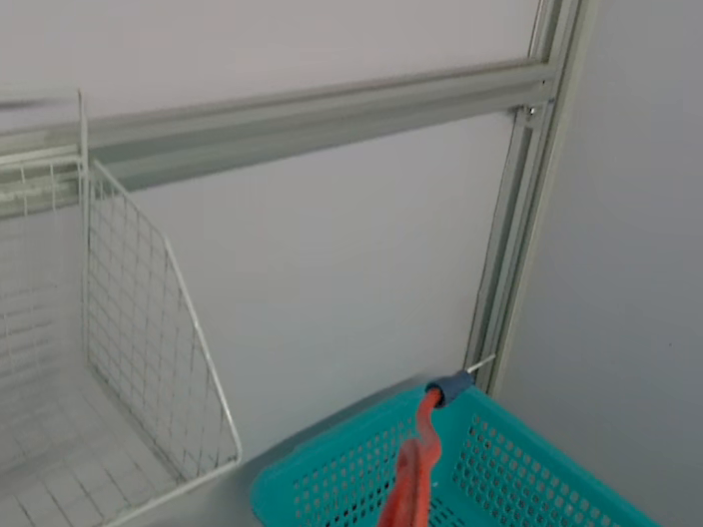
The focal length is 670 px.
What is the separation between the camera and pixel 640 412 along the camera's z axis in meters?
0.665

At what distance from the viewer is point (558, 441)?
2.465 feet

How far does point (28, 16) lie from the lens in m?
0.326

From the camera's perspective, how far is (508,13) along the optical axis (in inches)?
22.64

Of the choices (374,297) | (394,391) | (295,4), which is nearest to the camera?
(295,4)

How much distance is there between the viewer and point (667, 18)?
55.9cm

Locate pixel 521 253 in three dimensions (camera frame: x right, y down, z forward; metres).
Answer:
(0.184, -0.011, 0.712)

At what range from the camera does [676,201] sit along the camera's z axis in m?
0.591

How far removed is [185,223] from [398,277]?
0.799 ft

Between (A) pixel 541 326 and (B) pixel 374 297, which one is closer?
(B) pixel 374 297

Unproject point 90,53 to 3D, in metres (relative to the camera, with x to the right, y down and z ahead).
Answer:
(-0.135, -0.102, 0.354)

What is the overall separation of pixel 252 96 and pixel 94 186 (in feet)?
0.391

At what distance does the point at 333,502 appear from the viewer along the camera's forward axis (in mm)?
615

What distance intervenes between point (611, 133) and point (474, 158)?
0.420 ft

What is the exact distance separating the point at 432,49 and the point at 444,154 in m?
0.103

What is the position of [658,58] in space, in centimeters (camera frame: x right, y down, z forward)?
(26.8, -16.6, 57.2)

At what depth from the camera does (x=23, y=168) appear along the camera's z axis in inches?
13.14

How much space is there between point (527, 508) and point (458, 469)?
0.082 meters

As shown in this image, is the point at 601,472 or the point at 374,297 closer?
the point at 374,297

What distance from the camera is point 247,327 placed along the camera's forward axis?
21.00 inches

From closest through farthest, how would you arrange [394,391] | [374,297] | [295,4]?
[295,4], [374,297], [394,391]

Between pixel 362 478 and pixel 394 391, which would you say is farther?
pixel 394 391

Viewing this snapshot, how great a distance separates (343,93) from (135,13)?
0.505 feet
